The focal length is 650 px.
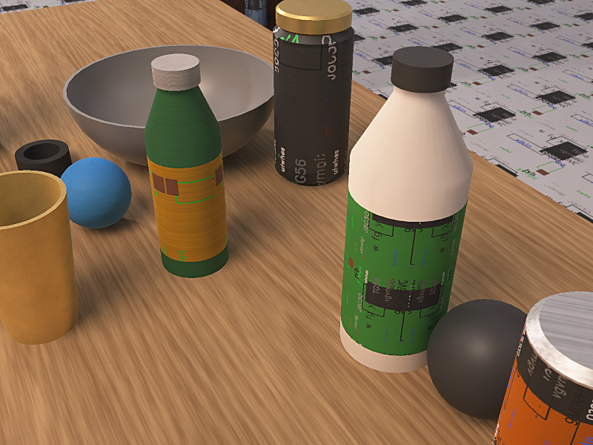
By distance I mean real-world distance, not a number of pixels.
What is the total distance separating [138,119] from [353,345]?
37.8 cm

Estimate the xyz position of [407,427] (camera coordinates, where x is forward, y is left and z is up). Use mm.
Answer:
(370, -63, -116)

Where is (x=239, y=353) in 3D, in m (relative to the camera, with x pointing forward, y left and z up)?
(0.416, 0.036, -0.084)

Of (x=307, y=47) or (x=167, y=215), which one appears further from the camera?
(x=307, y=47)

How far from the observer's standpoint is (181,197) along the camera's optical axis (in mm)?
438

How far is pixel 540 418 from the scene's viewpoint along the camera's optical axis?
24.8 cm

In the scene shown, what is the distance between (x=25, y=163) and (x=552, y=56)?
2456 millimetres

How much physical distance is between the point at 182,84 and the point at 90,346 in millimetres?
178

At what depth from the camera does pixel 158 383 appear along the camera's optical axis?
0.396 m

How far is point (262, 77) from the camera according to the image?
2.153 feet

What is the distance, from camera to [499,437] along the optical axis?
28.1cm

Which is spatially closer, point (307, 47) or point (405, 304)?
point (405, 304)

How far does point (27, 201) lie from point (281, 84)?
0.223m

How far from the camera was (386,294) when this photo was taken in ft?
1.212

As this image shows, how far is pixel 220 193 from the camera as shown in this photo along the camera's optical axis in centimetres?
45.6

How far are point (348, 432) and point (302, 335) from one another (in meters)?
0.081

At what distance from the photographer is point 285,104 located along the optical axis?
0.545 meters

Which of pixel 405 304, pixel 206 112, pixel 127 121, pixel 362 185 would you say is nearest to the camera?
pixel 362 185

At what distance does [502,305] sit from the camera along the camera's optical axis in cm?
35.7

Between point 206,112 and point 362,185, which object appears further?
point 206,112

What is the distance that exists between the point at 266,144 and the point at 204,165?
227mm

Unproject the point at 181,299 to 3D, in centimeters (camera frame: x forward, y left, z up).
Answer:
(45.9, 8.1, -5.4)

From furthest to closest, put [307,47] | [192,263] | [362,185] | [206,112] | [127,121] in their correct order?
[127,121], [307,47], [192,263], [206,112], [362,185]
